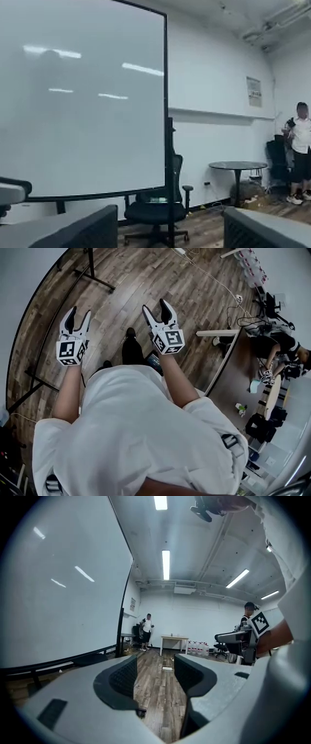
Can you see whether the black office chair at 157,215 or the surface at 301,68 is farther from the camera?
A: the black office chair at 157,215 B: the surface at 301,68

B

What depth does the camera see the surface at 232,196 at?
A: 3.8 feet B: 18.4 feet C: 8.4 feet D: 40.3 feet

C

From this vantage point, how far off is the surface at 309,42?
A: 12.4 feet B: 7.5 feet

B

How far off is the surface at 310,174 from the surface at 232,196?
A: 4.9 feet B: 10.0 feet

A

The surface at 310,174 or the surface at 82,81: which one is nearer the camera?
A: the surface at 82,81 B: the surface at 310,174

A

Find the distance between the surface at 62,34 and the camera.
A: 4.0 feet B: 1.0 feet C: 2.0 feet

C

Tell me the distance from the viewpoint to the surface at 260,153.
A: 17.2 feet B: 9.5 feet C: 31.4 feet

B

